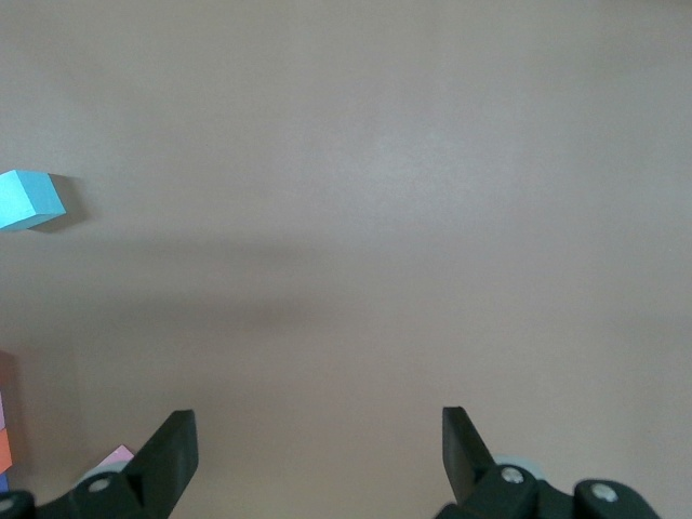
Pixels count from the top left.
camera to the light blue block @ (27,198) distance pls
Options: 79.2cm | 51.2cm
51.2cm
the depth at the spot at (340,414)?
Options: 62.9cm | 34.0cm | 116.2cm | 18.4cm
62.9cm
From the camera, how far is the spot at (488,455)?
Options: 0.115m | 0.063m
0.115m
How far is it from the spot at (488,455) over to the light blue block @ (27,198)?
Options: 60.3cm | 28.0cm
60.3cm
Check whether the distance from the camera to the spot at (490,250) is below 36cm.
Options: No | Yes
No
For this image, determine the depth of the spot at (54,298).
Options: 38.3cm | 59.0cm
59.0cm
